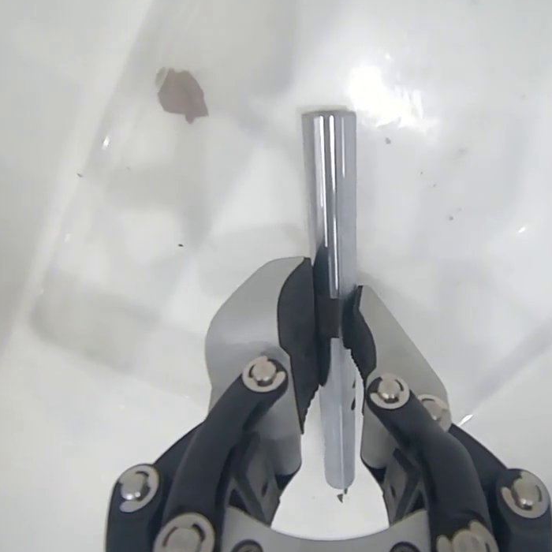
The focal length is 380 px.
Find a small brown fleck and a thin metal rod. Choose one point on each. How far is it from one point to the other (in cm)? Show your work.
Small brown fleck: at (182, 95), depth: about 10.1 cm
Thin metal rod: at (330, 130), depth: about 10.5 cm
Offset in the image plane: about 4.1 cm
Depth offset = 10.5 - 10.1 = 0.4 cm
Straight-line distance = sqrt(offset in the image plane^2 + depth offset^2) = sqrt(4.1^2 + 0.4^2) = 4.1 cm
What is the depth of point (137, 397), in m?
0.150
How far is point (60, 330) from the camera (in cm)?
13.4
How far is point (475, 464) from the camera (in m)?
0.079
